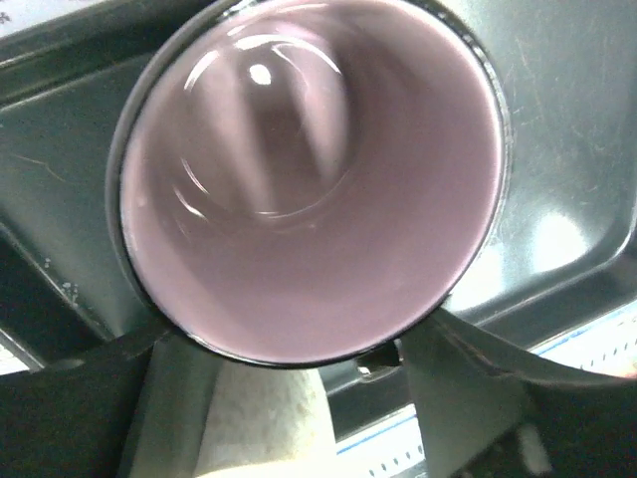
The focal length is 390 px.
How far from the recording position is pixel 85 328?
0.172 metres

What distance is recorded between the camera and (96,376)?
0.065 metres

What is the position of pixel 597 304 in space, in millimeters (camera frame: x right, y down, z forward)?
(183, 39, 252)

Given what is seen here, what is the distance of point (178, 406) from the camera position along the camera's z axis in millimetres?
92

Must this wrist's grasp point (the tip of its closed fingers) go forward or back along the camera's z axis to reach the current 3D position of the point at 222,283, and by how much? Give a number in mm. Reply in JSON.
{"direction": "back", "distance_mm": 36}

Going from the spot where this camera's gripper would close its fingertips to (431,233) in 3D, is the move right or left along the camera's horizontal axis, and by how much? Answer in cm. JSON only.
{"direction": "right", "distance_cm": 3.5}

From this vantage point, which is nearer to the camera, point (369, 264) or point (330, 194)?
point (369, 264)

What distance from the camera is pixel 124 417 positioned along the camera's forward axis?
67mm

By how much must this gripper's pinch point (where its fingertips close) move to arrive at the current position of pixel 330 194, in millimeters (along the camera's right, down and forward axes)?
(8, -39, 7)

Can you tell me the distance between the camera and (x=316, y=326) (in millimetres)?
106

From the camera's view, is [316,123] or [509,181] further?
[509,181]

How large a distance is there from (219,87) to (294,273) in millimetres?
70

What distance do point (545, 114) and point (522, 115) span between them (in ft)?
0.048

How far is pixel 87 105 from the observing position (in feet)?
0.438

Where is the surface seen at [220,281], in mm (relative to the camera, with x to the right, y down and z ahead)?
(-29, 11, 113)

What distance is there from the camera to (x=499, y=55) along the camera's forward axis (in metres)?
0.170

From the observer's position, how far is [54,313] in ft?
0.523

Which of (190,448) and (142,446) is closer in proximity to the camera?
(142,446)

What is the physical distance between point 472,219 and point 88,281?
0.156 metres

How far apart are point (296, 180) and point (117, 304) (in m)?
0.099

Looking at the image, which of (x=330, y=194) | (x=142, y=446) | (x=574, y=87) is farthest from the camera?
(x=574, y=87)

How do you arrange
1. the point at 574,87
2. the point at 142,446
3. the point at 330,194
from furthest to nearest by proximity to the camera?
the point at 574,87, the point at 330,194, the point at 142,446

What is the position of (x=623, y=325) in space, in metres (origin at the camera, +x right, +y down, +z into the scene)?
(0.248, 0.066, 0.313)

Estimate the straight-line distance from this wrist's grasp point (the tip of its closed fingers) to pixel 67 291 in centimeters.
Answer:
10.6

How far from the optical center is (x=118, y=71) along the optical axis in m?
0.132

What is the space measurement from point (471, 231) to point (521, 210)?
5.64 inches

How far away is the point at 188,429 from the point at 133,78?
115 millimetres
